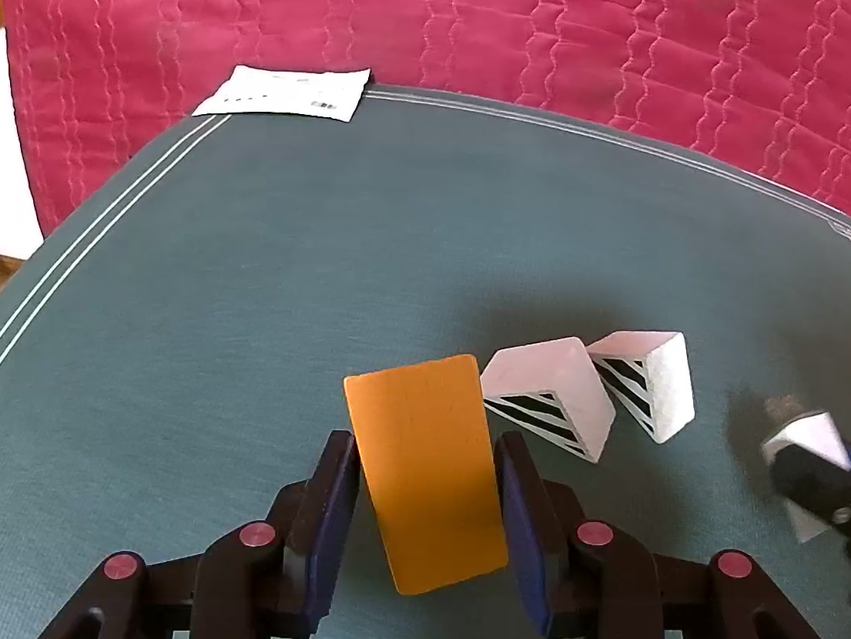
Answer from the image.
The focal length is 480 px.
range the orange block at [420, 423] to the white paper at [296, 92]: 380 millimeters
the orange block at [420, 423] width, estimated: 28 millimeters
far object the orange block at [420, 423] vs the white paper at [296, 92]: the white paper
